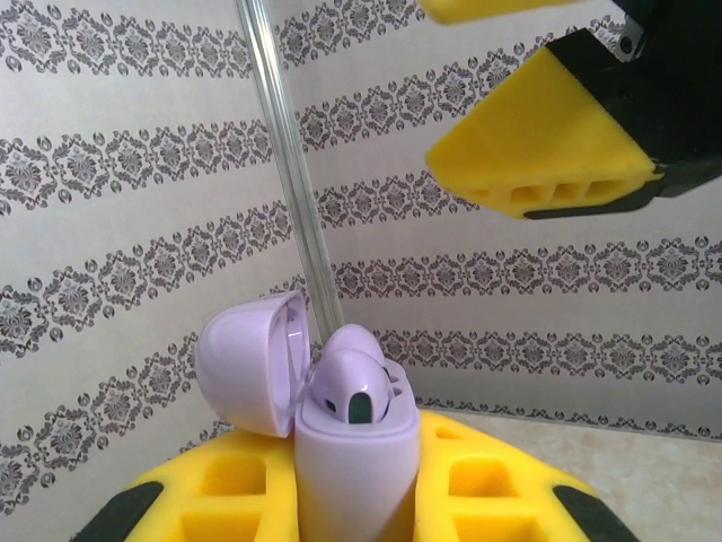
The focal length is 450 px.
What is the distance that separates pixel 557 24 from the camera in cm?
52.3

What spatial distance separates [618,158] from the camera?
0.126 meters

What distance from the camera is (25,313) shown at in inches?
17.22

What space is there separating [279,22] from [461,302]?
20.95 inches

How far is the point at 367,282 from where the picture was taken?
78.7cm

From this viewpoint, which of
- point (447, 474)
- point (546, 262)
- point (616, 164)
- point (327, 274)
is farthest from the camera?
point (327, 274)

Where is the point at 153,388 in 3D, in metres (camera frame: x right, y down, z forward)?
(-0.249, 0.142, 0.551)

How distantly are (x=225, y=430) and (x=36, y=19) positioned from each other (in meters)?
0.544

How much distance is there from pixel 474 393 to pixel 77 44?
0.737 metres

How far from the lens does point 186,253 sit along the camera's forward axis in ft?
1.971

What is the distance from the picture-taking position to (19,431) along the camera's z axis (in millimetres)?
428

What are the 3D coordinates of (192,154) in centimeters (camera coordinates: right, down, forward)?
(-22.4, -16.8, 61.5)

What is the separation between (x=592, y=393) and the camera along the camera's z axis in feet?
2.133

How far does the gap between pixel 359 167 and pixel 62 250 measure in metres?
0.430

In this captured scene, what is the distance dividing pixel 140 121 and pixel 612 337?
0.687 metres

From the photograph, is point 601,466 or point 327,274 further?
point 327,274

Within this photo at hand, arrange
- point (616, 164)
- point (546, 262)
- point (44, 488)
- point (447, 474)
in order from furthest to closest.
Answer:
point (546, 262) → point (44, 488) → point (616, 164) → point (447, 474)

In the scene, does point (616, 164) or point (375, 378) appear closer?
point (375, 378)

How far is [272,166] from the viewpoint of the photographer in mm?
752

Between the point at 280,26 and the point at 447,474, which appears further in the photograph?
the point at 280,26

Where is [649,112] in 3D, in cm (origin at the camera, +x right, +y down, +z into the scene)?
(8.8, -4.8, 13.0)

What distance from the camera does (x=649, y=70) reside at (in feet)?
0.446

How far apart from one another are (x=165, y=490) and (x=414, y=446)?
0.115 feet
